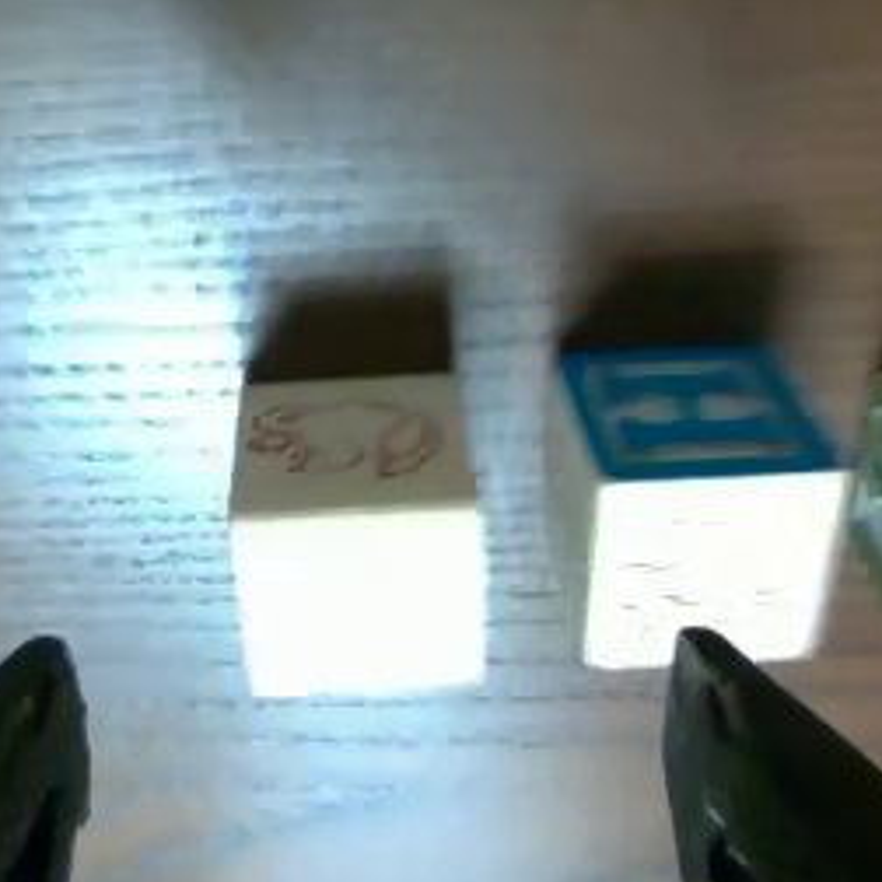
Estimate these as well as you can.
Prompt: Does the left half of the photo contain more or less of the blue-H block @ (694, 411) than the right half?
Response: less

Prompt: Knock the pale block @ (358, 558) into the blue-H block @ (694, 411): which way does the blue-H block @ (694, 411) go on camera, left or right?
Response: right

